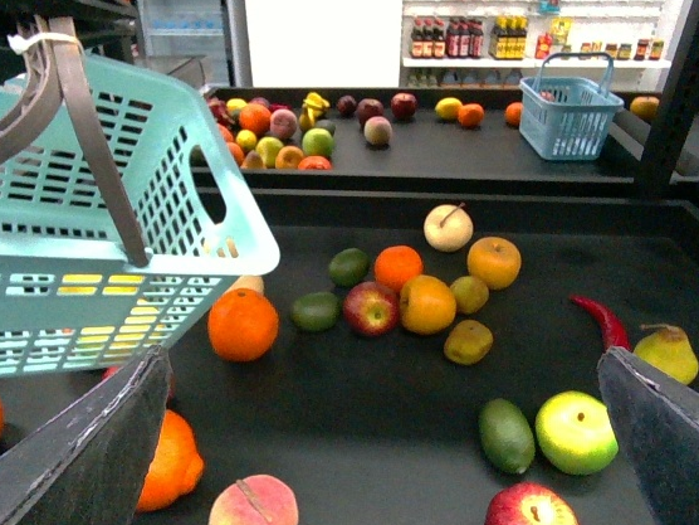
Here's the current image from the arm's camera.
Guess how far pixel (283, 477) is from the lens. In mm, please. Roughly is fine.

539 mm

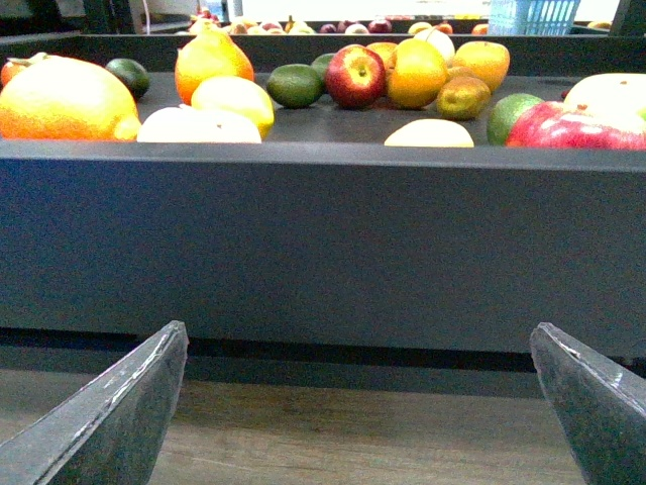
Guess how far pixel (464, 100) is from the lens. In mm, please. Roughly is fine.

476 mm

